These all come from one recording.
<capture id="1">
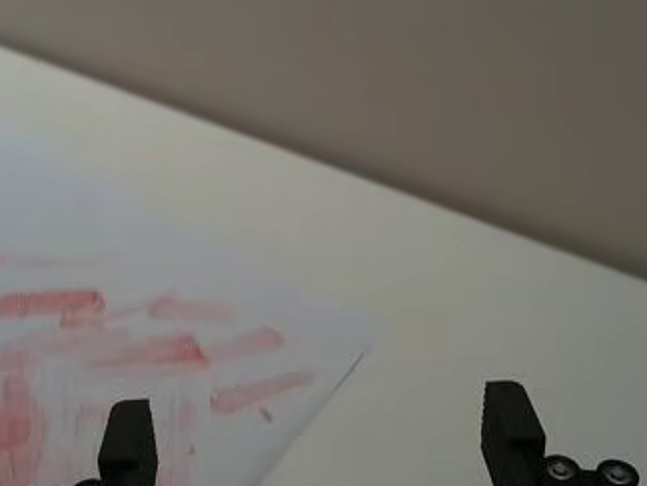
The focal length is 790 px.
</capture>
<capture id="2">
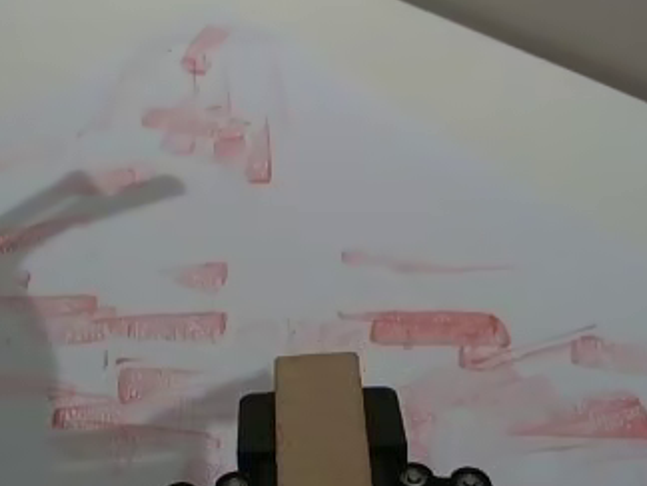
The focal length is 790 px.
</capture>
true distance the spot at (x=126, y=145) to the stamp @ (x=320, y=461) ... 175 millimeters
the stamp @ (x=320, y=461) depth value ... 147 millimeters
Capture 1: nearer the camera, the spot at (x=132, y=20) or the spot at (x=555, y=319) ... the spot at (x=555, y=319)
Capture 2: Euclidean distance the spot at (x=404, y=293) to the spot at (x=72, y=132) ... 138 millimeters
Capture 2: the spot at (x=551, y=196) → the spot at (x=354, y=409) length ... 154 millimeters
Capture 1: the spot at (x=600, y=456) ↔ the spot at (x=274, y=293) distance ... 140 millimeters
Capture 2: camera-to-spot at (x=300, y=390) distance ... 158 millimeters
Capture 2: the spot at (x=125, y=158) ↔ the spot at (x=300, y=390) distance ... 154 millimeters
